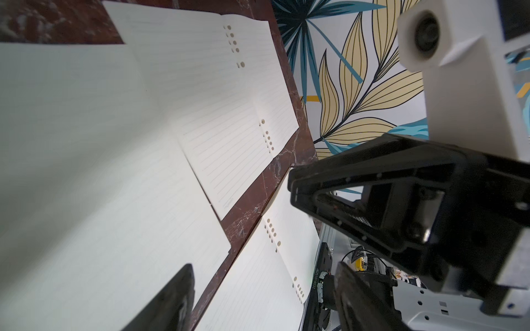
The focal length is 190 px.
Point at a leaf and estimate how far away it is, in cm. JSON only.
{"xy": [402, 86], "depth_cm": 42.8}
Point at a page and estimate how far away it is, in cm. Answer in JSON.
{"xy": [177, 42], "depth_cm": 19.6}
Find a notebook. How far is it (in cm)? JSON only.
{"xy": [258, 300], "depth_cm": 25.8}
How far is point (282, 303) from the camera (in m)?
0.304
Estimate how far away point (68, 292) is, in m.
0.113
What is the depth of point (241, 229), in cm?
24.8
